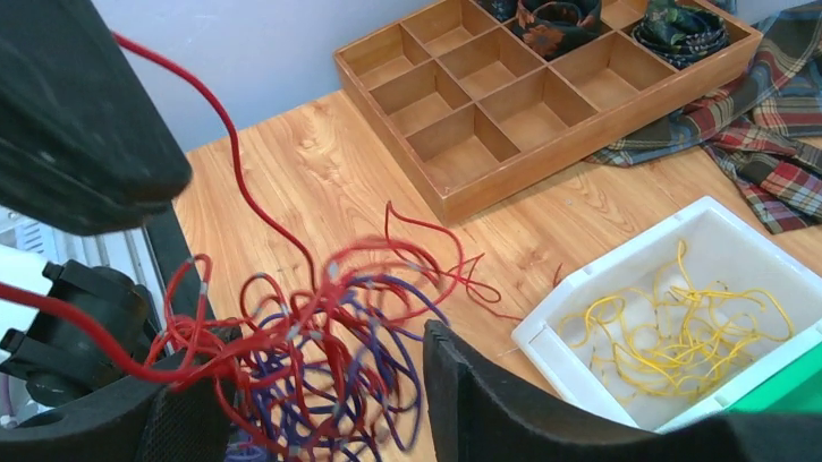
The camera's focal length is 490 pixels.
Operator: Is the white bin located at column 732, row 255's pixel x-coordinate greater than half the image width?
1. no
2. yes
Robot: 2.
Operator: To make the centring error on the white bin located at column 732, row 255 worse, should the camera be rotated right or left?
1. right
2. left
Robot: 2.
